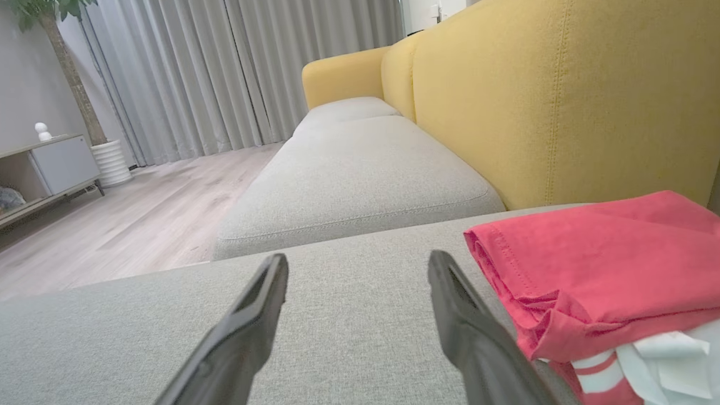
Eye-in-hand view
Q1. Need the camera-distance difference: the surface at (228, 281) minus the surface at (659, 259). (in m)
A1. Approx. 0.16 m.

Q2. From where this photo was taken, how far away is the surface at (633, 134) in m?
A2. Approx. 0.52 m.

Q3. Where along the depth axis is the surface at (118, 158), counting from the camera in m?
A3. Approx. 2.98 m.

